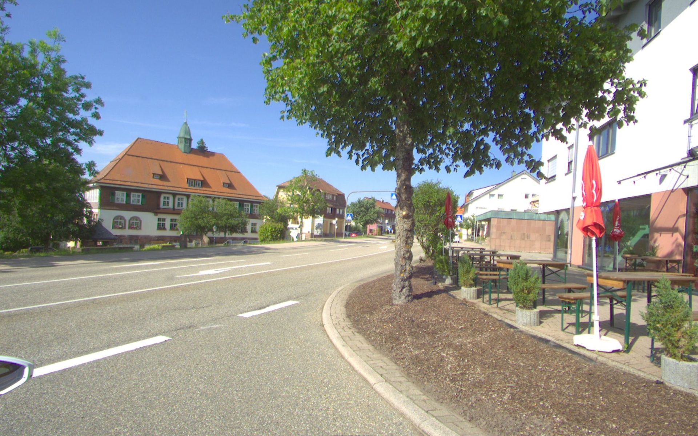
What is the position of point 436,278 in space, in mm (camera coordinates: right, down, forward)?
(2381, 1424, 9770)

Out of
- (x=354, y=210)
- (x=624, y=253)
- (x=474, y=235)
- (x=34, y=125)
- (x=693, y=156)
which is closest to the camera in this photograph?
(x=693, y=156)

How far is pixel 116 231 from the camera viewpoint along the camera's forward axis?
53977 mm

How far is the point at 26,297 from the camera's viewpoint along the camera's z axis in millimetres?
7244

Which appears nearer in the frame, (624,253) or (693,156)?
(693,156)

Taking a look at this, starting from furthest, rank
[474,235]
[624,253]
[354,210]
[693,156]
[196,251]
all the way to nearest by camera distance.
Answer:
[474,235] > [354,210] > [196,251] > [624,253] > [693,156]

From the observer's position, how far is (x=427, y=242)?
52.0 ft

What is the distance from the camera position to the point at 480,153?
22.4ft

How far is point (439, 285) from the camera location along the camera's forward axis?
864cm

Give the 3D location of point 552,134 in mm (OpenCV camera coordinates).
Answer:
(3985, -1700, 7007)

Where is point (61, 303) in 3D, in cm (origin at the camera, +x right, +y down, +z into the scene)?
(-551, 145, 684)

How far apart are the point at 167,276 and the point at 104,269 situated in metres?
2.72

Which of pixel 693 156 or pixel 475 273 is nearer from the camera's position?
pixel 475 273

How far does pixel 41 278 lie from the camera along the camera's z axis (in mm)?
9518

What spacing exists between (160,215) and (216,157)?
681 inches

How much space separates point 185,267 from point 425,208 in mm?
10163

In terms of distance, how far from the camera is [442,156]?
25.2 ft

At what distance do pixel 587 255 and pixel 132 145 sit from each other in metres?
66.1

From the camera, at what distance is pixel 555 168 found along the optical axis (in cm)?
1913

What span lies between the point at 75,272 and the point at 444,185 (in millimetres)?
14206

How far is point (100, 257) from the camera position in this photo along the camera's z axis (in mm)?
14358

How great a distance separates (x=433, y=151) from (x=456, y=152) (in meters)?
0.73

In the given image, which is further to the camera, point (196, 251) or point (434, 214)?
point (196, 251)
